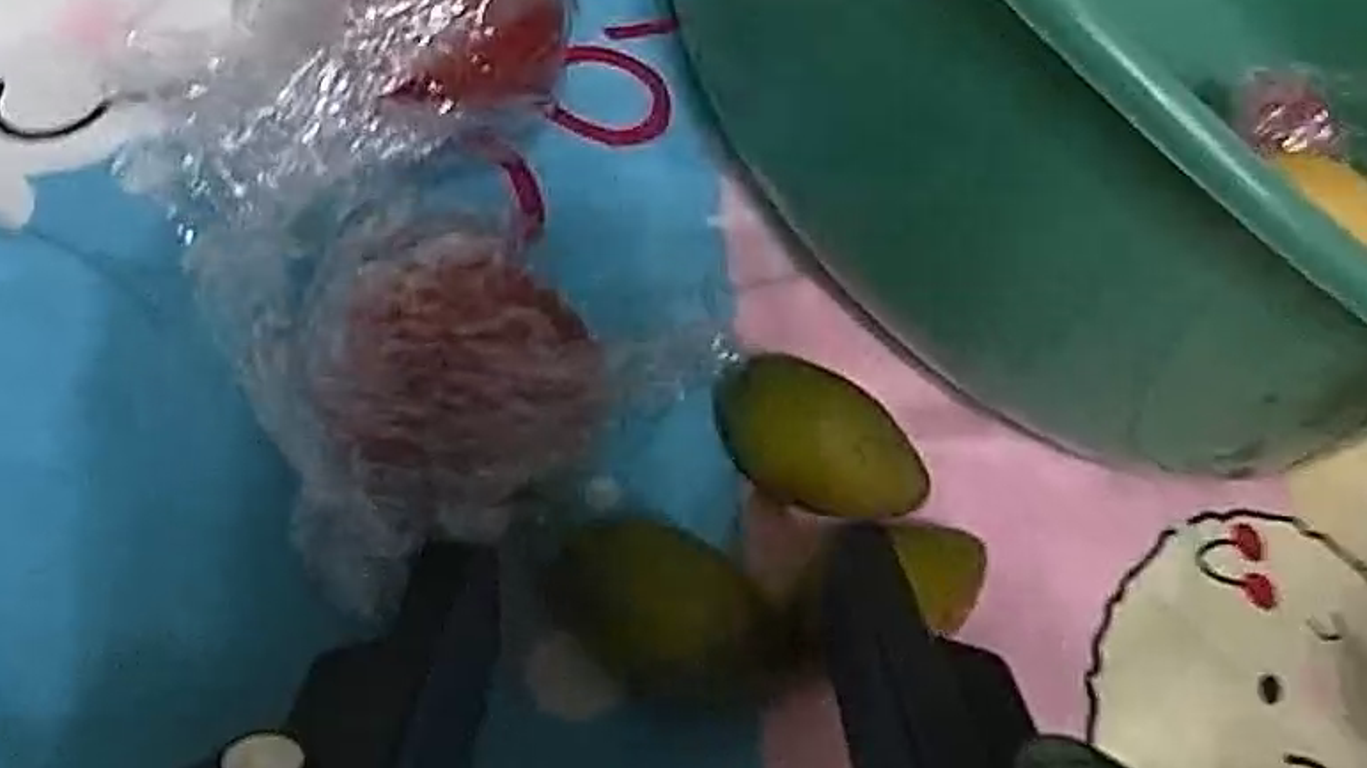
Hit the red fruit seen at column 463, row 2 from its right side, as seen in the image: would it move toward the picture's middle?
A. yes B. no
B
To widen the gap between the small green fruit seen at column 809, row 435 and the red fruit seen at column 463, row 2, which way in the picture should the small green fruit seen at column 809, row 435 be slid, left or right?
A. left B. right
B
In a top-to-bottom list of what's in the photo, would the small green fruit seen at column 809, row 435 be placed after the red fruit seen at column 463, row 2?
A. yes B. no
A
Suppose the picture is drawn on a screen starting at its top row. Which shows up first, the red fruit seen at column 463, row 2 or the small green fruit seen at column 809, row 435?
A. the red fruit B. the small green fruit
A
